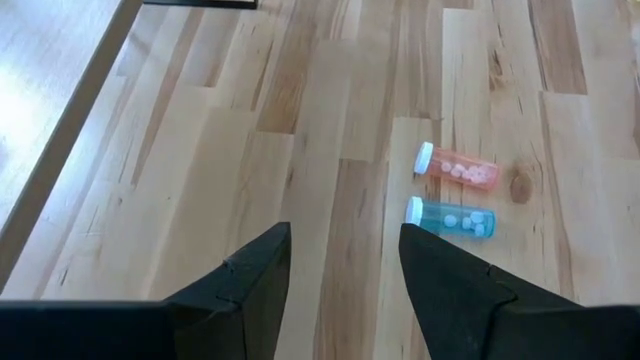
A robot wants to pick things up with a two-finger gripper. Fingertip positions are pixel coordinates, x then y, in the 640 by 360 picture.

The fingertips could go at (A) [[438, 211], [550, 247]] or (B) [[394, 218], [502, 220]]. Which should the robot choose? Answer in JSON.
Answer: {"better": "B", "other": "finger_hits_object"}

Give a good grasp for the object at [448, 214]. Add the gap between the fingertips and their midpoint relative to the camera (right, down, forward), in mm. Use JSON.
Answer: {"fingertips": [[395, 203], [504, 233]], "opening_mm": 86, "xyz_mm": [100, 28, 256]}

